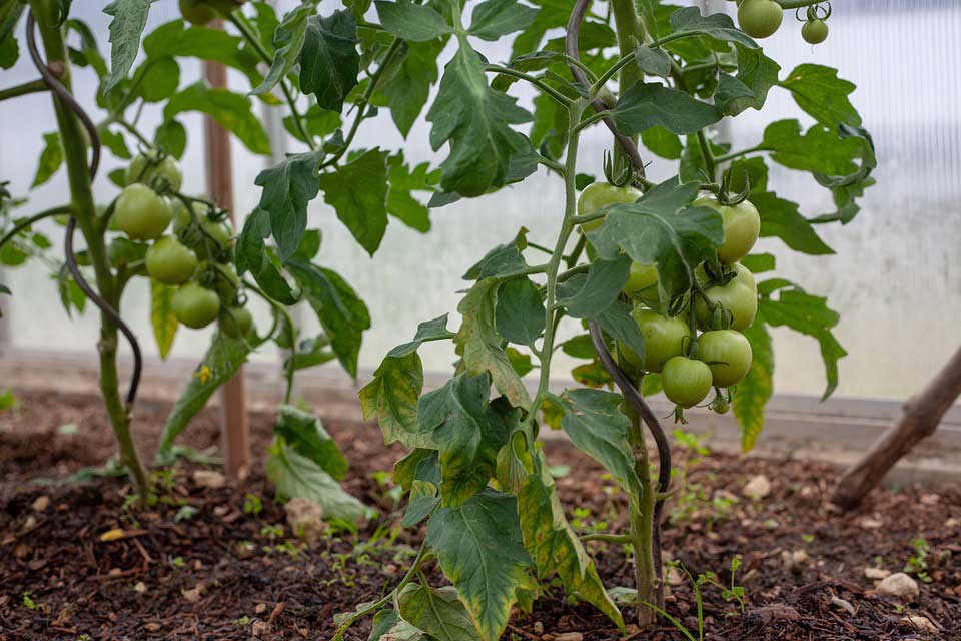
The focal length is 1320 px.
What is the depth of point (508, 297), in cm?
107.4
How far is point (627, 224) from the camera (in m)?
0.974
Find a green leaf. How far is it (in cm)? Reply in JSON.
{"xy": [558, 542], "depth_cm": 99.7}
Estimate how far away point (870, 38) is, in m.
1.897
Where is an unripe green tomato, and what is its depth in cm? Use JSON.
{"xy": [657, 340], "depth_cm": 105.1}
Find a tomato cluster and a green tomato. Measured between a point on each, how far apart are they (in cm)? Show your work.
Tomato cluster: at (696, 311), depth ~ 107.0 cm
Green tomato: at (735, 227), depth ~ 105.1 cm
Difference in the image plane ~ 7.3 cm
Depth difference = 107.0 - 105.1 = 1.9 cm
Distance = sqrt(difference in the image plane**2 + depth difference**2) = sqrt(7.3**2 + 1.9**2) = 7.5 cm
